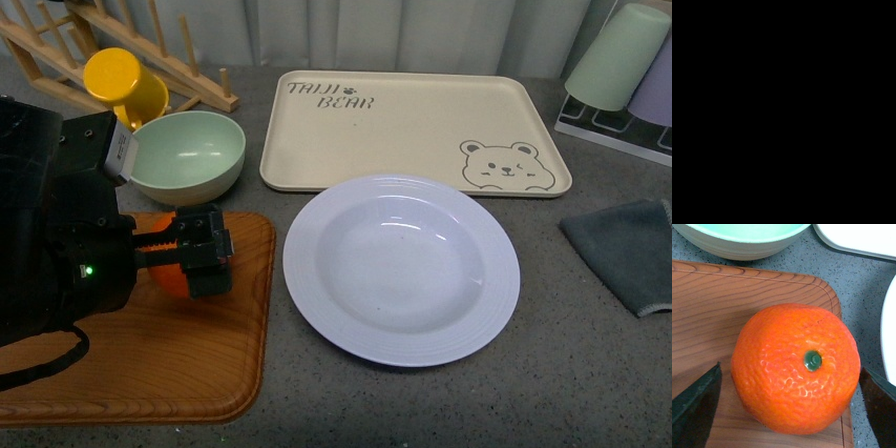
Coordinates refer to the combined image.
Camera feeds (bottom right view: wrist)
Prompt: Looking at this photo, what's the depth of the wooden cutting board at column 674, row 327? Reply in plain English.
Response: Estimated at 13.7 centimeters.

Prompt: open gripper how much for the orange at column 795, row 366? Reply in plain English.
Response: Approximately 6.2 centimeters.

